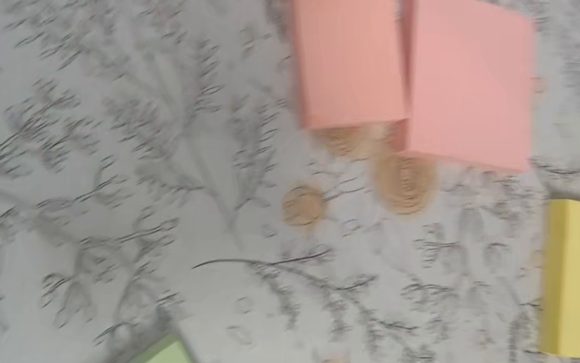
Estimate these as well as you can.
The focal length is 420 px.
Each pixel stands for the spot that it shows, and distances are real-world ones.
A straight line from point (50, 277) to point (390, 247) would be 5.9 inches long.
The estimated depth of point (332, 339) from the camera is 7.7 inches.
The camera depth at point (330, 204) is 7.8 inches.
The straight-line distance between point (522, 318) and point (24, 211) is 9.7 inches.
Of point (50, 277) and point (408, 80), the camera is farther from point (408, 80).
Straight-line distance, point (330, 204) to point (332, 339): 2.2 inches.
